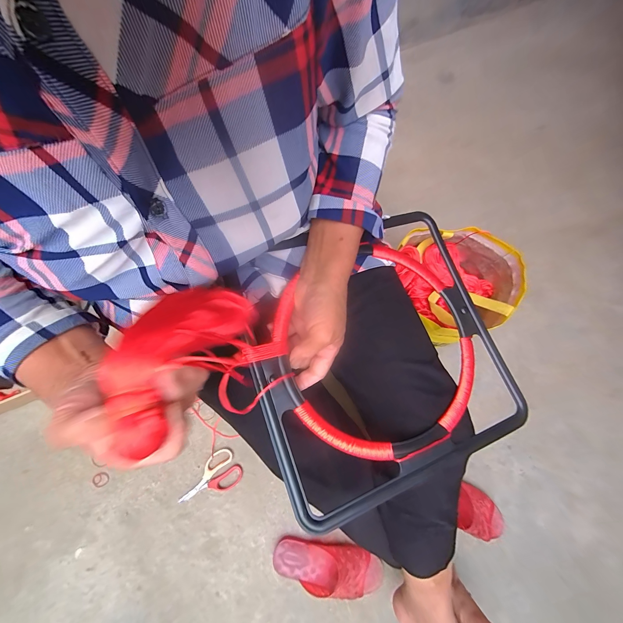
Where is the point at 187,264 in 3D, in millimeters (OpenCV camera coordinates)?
(-112, -43, 241)

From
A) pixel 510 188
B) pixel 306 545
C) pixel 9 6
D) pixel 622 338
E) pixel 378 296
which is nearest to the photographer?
pixel 9 6

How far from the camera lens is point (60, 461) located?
1.960 feet

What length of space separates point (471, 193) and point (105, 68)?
4.542 ft

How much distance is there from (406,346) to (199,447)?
57.2 cm

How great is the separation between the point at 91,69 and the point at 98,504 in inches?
31.44

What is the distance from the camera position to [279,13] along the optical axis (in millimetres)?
148

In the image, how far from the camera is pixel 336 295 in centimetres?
29.0

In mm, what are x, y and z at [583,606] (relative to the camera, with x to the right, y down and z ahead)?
(580, 629, 571)

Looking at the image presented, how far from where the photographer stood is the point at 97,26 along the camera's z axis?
126mm

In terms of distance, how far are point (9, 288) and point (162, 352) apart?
213mm

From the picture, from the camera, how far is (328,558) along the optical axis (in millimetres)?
587

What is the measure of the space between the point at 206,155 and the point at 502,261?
590mm

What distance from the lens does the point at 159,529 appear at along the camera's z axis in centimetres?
59.3

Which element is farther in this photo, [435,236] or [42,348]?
[435,236]

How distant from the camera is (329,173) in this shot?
30.5 cm

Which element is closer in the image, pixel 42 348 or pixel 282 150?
pixel 282 150

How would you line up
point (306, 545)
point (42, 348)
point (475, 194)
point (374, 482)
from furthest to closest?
point (475, 194), point (306, 545), point (374, 482), point (42, 348)

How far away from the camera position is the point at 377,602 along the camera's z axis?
0.577 m

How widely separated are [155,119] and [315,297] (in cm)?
19.1

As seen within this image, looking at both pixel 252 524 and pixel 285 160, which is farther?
pixel 252 524

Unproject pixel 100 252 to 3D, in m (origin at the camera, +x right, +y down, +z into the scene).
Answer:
(-0.174, -0.049, 0.221)

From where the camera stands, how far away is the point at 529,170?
1024 millimetres
